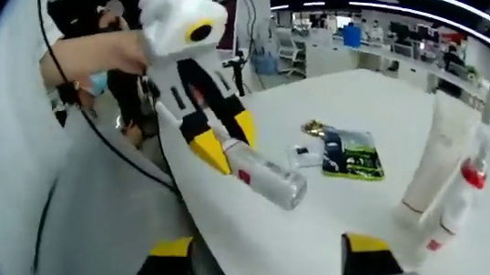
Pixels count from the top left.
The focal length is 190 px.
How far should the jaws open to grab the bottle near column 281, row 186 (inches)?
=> 1.1in
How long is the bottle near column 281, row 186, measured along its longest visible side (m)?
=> 0.085m
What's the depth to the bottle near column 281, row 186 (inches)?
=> 6.1in
